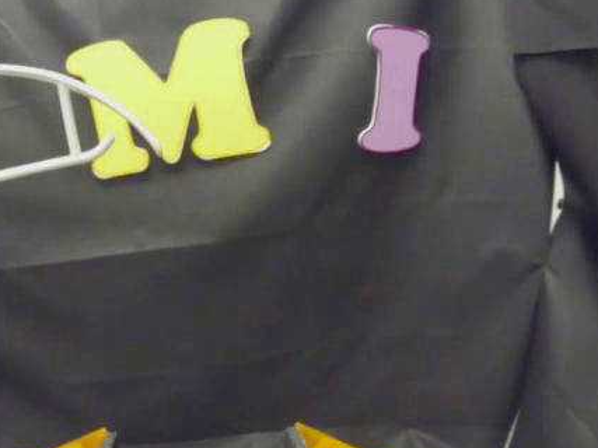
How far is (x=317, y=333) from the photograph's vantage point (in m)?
0.881

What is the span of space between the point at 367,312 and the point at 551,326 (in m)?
0.418

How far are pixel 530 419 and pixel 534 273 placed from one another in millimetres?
362

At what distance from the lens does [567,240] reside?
2.761ft

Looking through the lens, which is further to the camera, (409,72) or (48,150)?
(409,72)

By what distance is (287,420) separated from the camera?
93.1 cm

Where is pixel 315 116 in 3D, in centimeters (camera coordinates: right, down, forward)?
(3.5, -21.1, 76.4)

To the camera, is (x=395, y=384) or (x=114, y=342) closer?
(x=114, y=342)

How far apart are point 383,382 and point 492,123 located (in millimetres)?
666

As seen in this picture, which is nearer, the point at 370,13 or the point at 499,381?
the point at 370,13

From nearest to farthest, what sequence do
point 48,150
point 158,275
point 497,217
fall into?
1. point 48,150
2. point 158,275
3. point 497,217

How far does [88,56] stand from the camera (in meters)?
0.637

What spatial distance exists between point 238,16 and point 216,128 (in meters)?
0.236

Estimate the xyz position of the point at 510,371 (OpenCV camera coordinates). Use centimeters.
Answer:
(51.8, 36.9, 92.3)

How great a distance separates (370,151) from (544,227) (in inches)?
17.64

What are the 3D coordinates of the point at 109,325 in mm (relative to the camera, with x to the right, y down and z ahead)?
(-343, 212, 751)

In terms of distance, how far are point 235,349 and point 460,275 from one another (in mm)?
497

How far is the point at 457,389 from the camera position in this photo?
94.4 cm

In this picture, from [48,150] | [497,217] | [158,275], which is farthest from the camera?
[497,217]

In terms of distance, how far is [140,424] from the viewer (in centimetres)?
82.9

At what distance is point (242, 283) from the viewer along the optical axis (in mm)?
805

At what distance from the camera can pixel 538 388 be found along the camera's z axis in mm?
822

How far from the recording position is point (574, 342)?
763 millimetres
